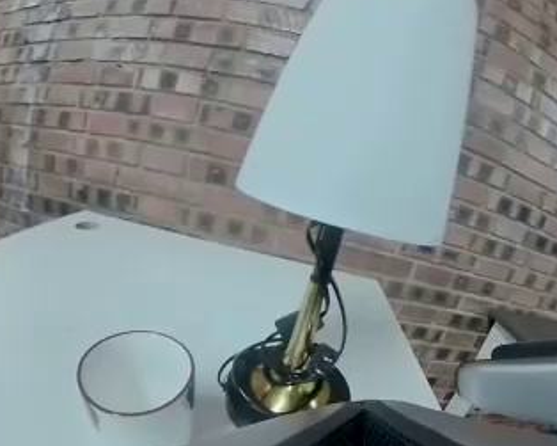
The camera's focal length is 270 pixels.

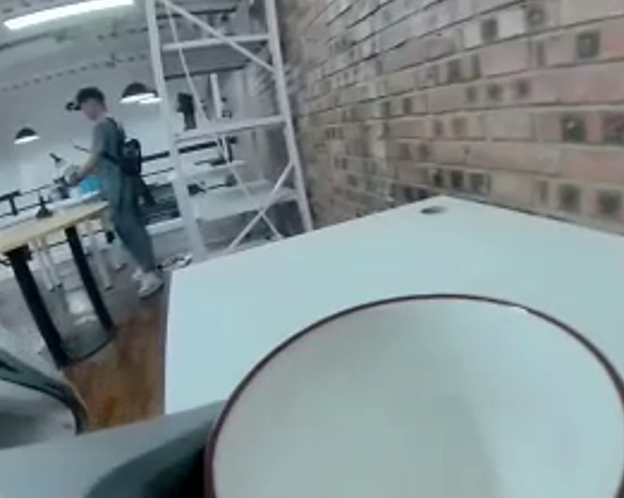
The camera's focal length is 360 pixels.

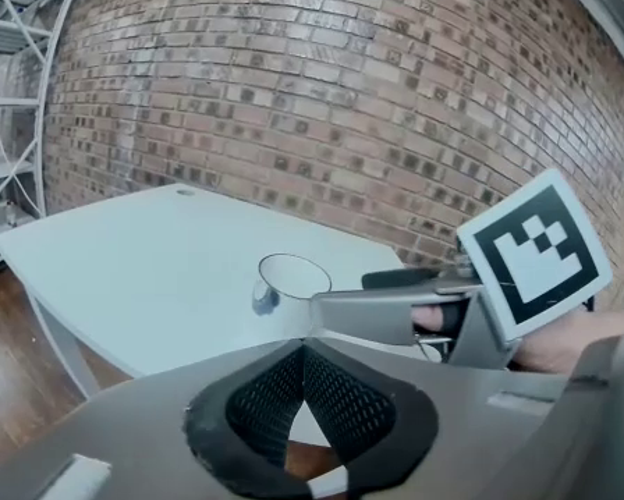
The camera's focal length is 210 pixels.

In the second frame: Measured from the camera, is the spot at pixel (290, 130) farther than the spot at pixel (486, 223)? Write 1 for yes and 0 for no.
1
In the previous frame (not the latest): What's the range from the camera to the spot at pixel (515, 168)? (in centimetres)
About 56.9cm.
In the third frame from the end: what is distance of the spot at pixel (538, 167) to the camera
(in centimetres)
About 50.1cm.
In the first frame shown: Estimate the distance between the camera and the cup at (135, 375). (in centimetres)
About 18.9cm.
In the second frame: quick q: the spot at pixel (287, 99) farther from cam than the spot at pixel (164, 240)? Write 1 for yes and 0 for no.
0
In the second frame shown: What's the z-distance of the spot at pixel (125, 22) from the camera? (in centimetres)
About 433.5cm.
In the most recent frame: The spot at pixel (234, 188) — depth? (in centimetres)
About 66.9cm.
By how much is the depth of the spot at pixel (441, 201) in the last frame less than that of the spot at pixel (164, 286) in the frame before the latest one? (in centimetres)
233.3cm.
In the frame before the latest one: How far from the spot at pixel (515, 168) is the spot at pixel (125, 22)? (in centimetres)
About 554.9cm.
